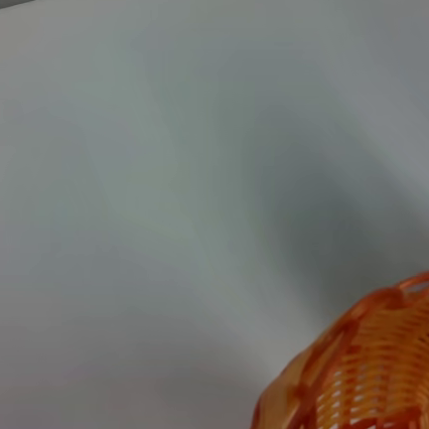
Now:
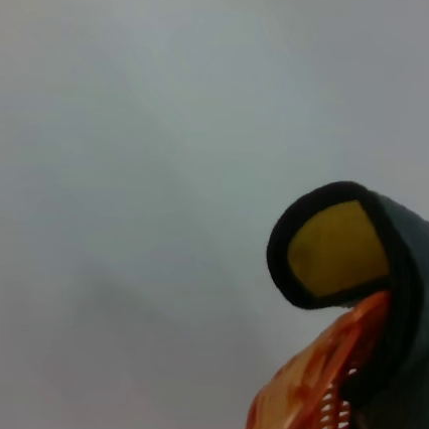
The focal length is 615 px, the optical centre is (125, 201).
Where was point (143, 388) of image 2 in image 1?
[177, 380]
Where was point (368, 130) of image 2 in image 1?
[395, 136]
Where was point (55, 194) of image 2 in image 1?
[95, 200]
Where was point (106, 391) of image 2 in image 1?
[142, 382]
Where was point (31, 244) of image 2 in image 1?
[73, 246]
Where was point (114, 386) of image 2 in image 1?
[149, 378]
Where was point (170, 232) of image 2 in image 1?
[202, 234]
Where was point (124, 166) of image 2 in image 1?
[158, 173]
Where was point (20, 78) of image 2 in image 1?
[62, 93]
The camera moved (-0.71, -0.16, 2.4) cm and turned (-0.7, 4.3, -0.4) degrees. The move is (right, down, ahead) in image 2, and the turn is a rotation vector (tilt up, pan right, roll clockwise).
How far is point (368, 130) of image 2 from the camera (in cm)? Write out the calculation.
Match in image 1: (395, 136)
Lens distortion: small
With the camera's turn undone = (395, 136) rotated by (0.7, -4.3, 0.4) degrees = (342, 132)
Shift in x = 342 − 368 = -26 px
Pixels from centre = 342 − 125 = 217 px
Depth = (focal length × move right − pixels from centre × move ahead) ÷ shift = (615 × (-0.71) − 217 × 2.4) ÷ (-26) = (-436.65 − 520.8) ÷ (-26) = -957.45 ÷ (-26) = 36.8 cm
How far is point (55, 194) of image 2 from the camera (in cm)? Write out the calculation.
Match in image 1: (95, 200)
Lens distortion: small
With the camera's turn undone = (95, 200) rotated by (0.7, -4.3, 0.4) degrees = (49, 192)
Shift in x = 49 − 55 = -6 px, too small to triangulate
Estimated depth ≈ 33.0 cm
